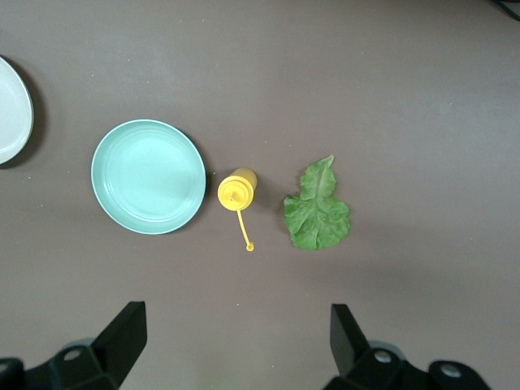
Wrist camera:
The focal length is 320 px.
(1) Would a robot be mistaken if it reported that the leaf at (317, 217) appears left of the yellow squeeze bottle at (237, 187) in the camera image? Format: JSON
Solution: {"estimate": "yes"}
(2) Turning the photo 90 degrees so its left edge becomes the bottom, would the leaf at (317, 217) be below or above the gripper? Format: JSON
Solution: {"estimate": "above"}
